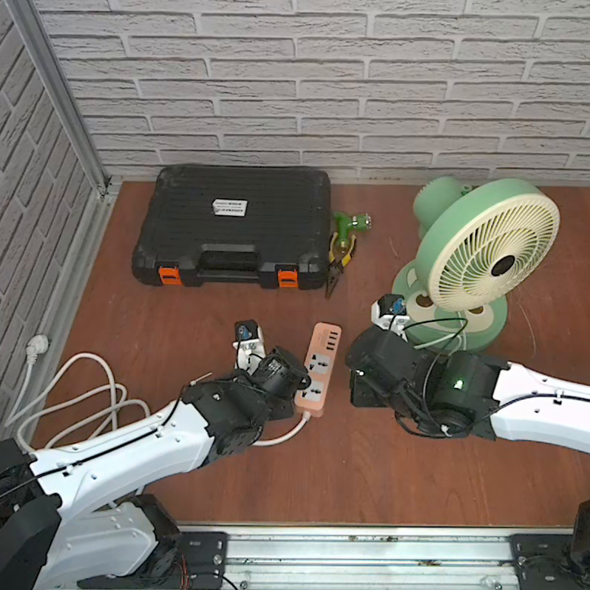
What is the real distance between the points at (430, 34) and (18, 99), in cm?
74.7
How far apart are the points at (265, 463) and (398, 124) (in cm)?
71.8
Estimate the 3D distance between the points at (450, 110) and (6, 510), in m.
0.987
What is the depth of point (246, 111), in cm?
112.2
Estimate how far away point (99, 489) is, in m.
0.473
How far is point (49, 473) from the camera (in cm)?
45.4
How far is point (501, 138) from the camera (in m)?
1.176
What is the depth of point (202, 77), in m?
1.058
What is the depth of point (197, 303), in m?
1.026
